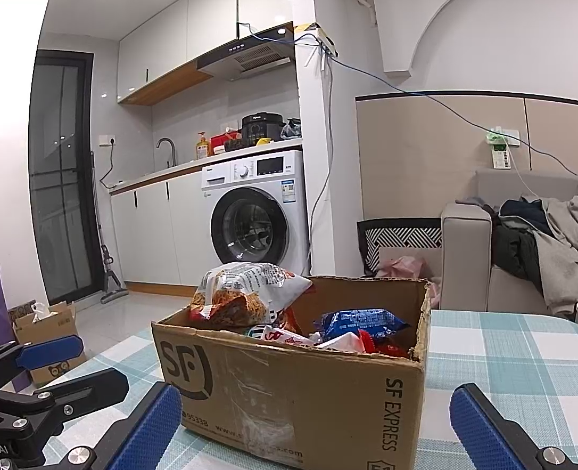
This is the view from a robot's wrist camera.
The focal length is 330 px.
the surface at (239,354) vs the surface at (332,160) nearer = the surface at (239,354)
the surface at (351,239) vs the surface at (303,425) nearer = the surface at (303,425)
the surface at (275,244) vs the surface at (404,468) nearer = the surface at (404,468)
